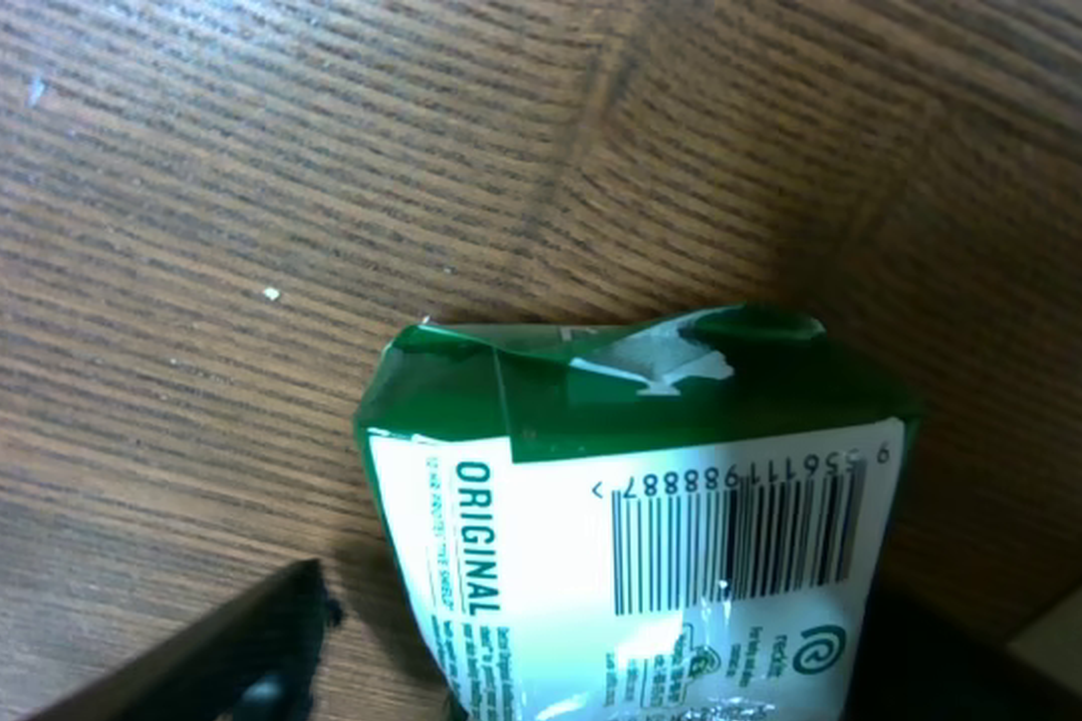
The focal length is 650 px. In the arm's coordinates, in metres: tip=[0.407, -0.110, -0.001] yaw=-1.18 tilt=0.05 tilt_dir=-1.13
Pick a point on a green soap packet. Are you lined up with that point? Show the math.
Green soap packet: pixel (633, 474)
Spot straight below the gripper: (578, 547)
Offset right in the picture ~ 0.004 m
Offset up in the picture ~ 0.037 m
Picture right, in the arm's axes = (cos(yaw), sin(yaw)) = (cos(-1.18), sin(-1.18)) = (0.381, -0.925)
Picture up, in the arm's axes = (-sin(yaw), cos(yaw)) = (0.925, 0.381)
Move = offset right * picture right + offset up * picture up = 0.004 * (0.381, -0.925) + 0.037 * (0.925, 0.381) = (0.036, 0.010) m
Target = tip + move = (0.407, -0.110) + (0.036, 0.010) = (0.443, -0.100) m
Length of the move = sqrt(0.036**2 + 0.010**2) = 0.037 m
Lined up (within 0.02 m)? 0.037 >= 0.02, so no
